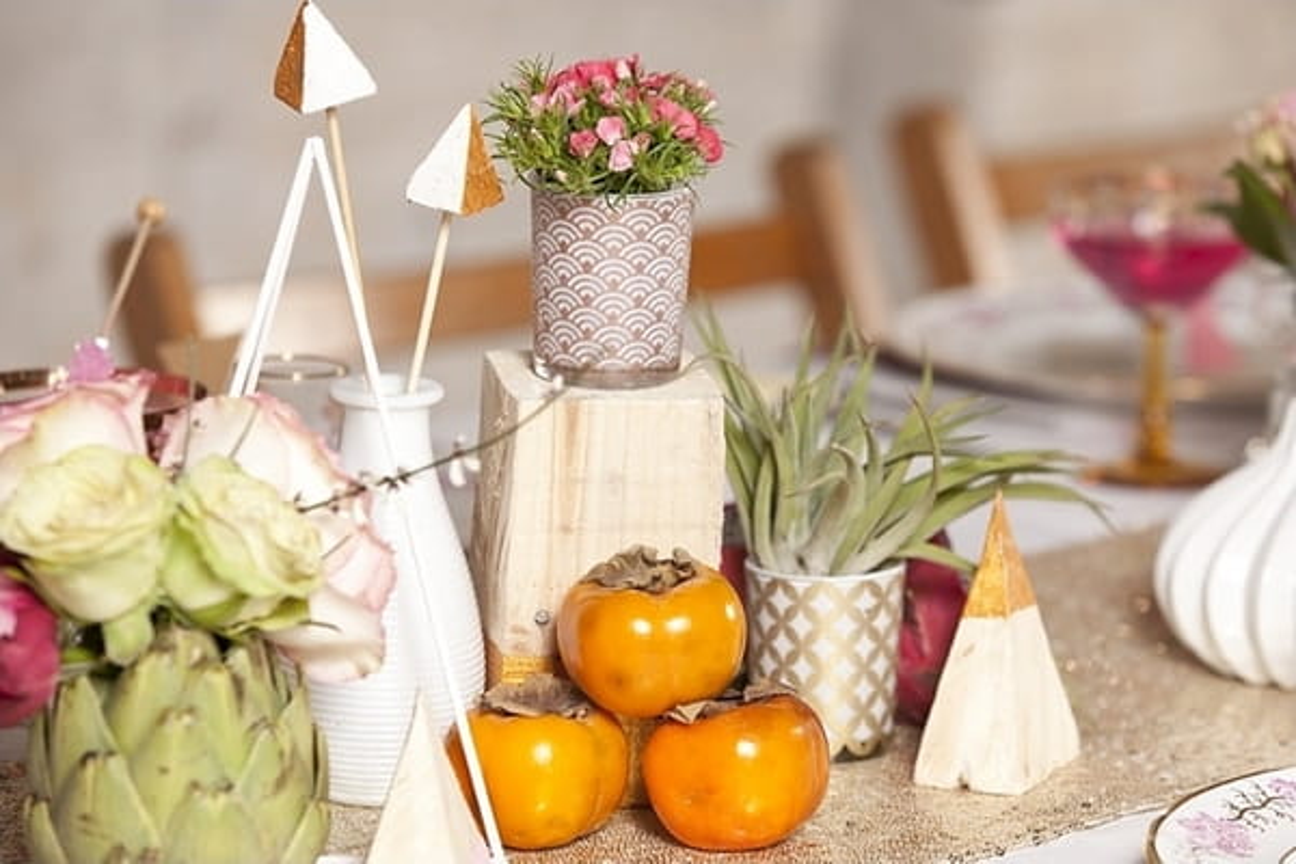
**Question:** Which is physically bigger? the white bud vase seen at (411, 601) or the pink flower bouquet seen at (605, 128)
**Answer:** the white bud vase

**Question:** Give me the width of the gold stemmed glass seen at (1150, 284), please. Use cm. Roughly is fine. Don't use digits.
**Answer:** eight centimetres

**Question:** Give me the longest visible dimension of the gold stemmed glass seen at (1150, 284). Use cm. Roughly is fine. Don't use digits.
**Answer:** eighteen centimetres

